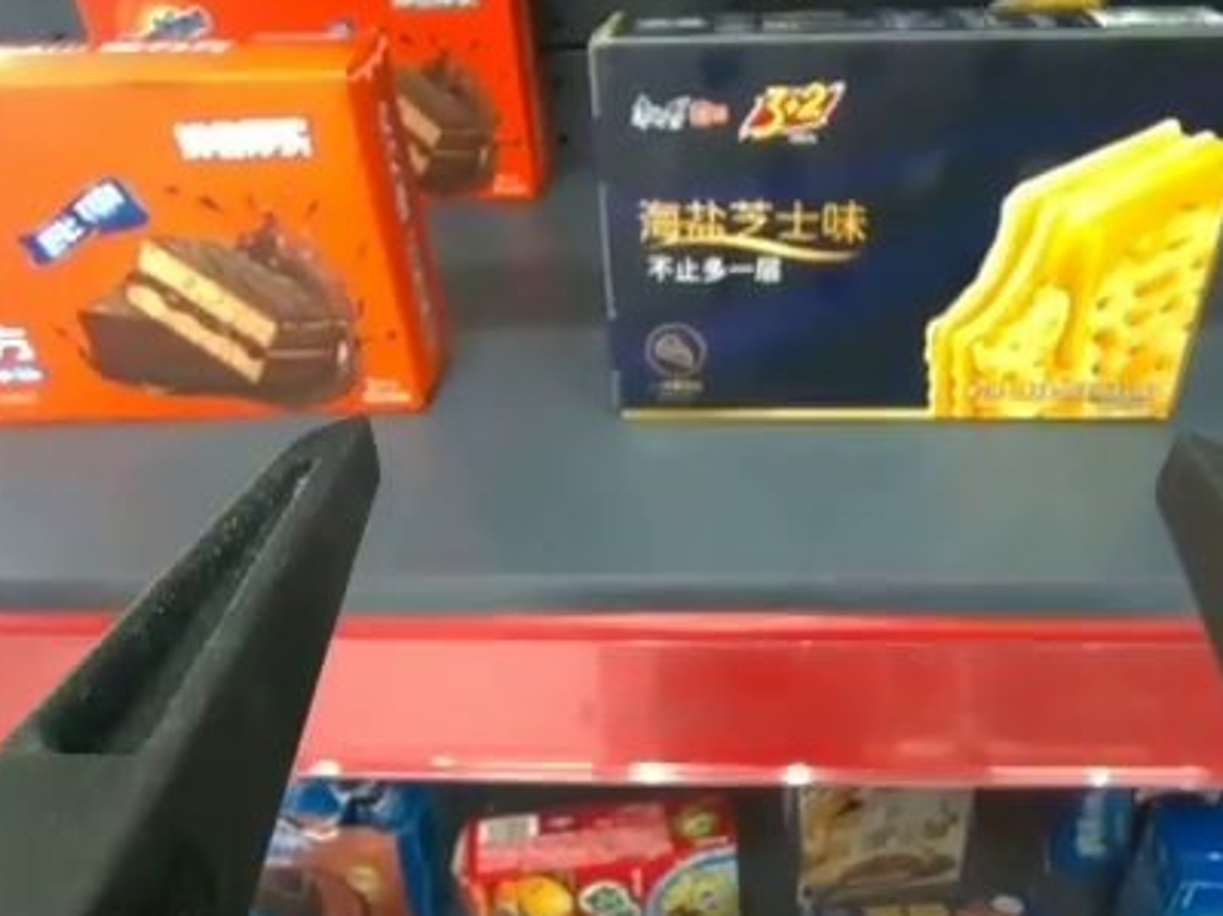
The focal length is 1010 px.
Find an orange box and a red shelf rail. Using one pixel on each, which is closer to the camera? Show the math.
Orange box: at (81, 231), depth ≈ 26.2 cm
Red shelf rail: at (706, 700), depth ≈ 23.5 cm
Compare the depths: 23.5 < 26.2
Closer: red shelf rail
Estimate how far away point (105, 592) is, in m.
0.241
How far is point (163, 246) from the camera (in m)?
0.264
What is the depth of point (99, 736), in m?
0.081
